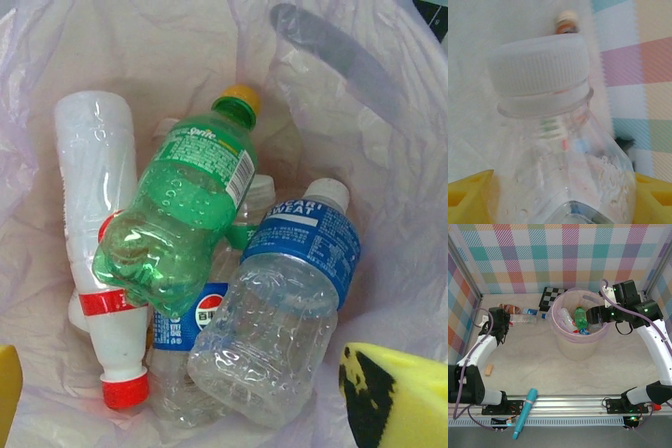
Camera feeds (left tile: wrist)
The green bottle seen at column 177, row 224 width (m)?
0.057 meters

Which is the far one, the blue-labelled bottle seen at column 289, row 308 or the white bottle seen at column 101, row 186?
the white bottle

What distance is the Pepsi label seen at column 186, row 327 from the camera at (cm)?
23.0 centimeters

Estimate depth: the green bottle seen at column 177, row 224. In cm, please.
18.9 centimeters

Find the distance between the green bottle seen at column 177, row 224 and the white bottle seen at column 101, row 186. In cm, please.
7.0 centimeters

